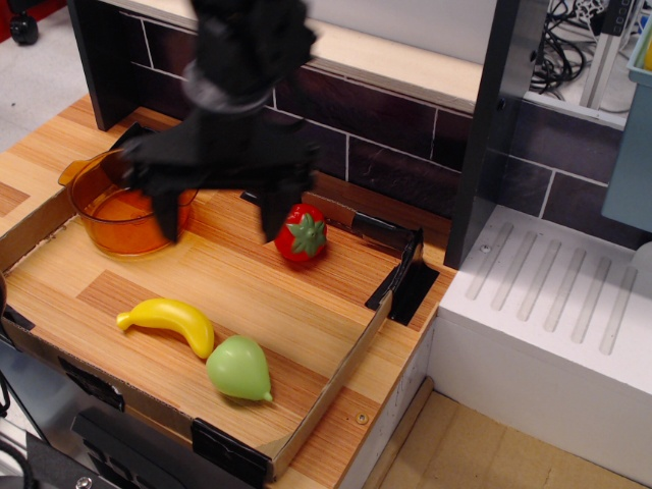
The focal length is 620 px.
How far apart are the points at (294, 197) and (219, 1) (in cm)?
13.6
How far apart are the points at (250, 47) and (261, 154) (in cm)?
7.4
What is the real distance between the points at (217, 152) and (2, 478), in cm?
17.1
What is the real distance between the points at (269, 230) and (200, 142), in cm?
8.1
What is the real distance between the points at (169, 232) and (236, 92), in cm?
10.9
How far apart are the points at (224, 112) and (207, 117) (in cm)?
1.5
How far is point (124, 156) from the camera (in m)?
0.31
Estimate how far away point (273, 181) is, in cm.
33.7
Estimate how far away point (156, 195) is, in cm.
32.0
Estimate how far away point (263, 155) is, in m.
0.32
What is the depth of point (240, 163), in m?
0.32
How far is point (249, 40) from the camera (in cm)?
25.4
